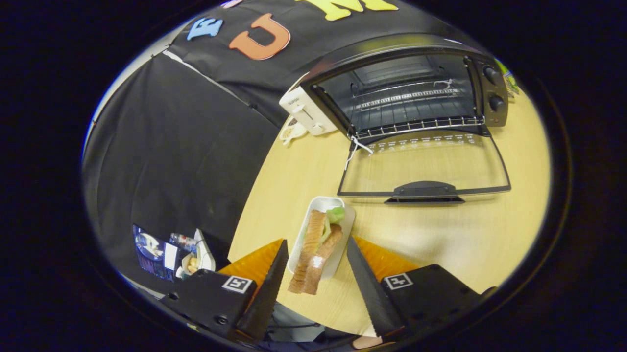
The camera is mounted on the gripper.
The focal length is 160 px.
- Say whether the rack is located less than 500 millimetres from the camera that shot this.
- Yes.
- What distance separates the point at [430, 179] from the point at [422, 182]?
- Around 16 millimetres.
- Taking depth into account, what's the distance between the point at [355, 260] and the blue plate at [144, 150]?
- Not in view.
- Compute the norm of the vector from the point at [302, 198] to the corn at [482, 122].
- Corn not found.
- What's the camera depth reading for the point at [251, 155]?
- Around 836 millimetres.
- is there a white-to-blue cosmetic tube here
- No.
